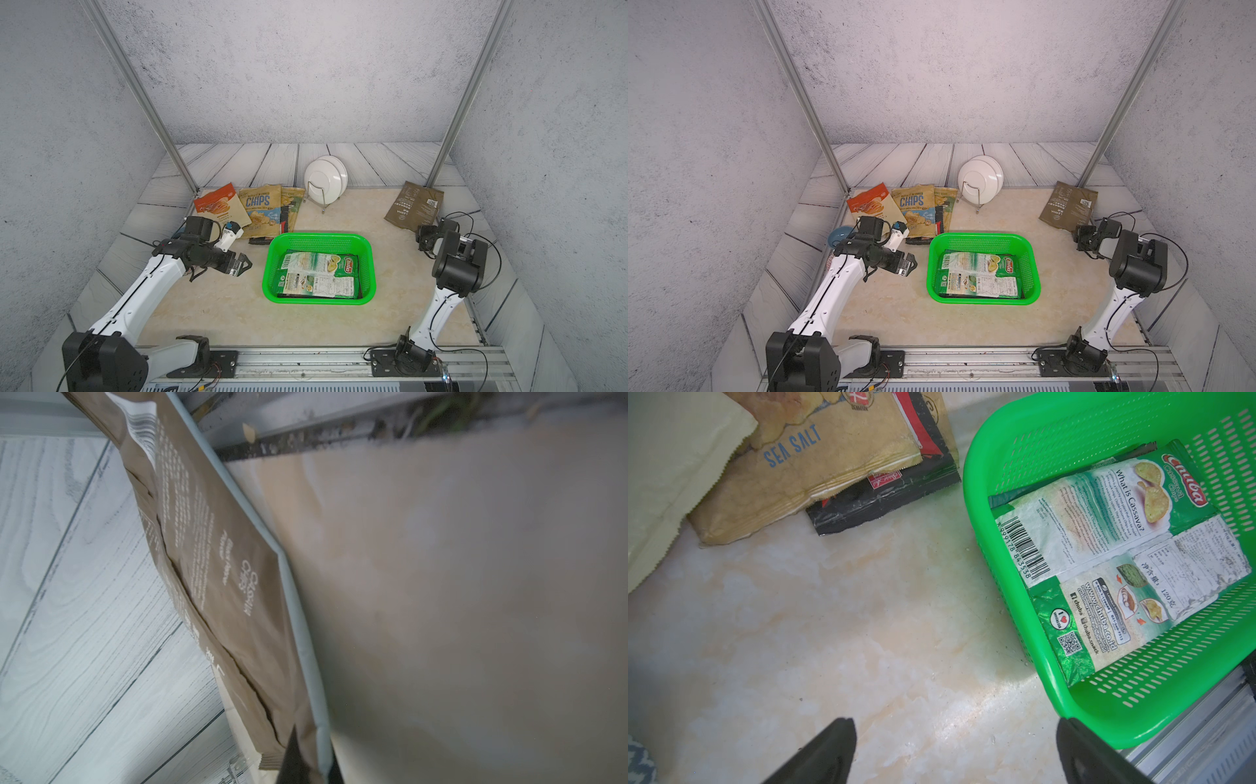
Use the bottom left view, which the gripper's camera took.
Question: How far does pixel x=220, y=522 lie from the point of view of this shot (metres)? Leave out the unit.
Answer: 0.090

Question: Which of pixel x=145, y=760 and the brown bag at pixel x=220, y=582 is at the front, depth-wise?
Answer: brown bag at pixel x=220, y=582

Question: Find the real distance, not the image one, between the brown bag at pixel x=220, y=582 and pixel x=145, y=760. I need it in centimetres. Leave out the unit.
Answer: 44.6

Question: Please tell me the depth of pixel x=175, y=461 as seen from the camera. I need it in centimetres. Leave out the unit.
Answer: 10.0

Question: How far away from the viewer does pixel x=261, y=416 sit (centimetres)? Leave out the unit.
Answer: 6.6

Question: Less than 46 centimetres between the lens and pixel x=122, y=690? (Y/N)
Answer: Y.

